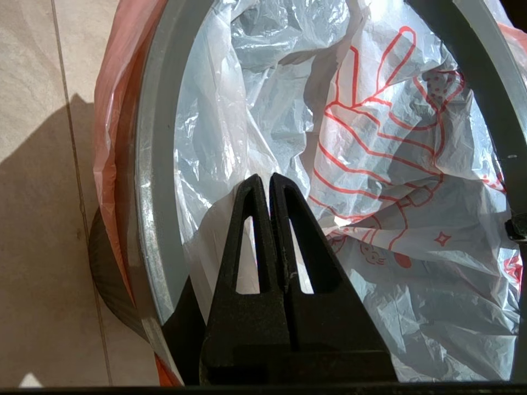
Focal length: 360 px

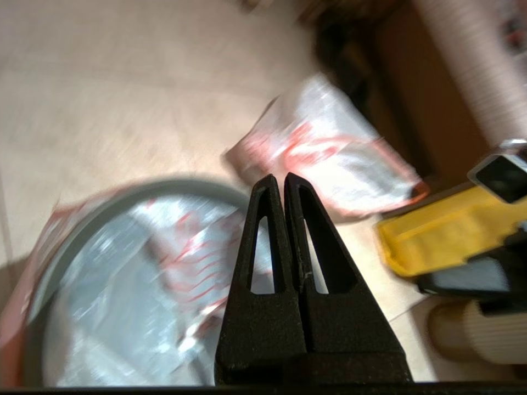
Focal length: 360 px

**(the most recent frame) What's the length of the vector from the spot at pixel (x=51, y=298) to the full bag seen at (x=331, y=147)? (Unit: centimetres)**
about 59.5 centimeters

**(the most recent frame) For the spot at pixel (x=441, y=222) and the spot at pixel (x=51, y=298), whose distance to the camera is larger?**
the spot at pixel (x=441, y=222)

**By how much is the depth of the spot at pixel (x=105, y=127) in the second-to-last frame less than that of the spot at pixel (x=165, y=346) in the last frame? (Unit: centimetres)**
23.2 centimeters

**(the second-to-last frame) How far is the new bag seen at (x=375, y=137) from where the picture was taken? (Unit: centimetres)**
about 22.6 centimeters

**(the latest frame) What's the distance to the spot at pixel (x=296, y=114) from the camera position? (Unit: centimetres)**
about 77.4 centimeters

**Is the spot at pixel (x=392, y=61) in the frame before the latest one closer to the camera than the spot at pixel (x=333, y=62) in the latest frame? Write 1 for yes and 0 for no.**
1

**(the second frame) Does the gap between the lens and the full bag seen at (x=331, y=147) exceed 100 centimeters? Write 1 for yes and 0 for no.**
0

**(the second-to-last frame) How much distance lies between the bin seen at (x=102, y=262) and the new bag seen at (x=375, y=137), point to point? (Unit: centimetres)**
about 24.5 centimeters

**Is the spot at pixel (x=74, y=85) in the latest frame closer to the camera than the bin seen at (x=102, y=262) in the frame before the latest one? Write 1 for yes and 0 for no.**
0

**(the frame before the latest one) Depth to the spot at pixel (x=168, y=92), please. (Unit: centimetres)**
about 10.4 centimeters

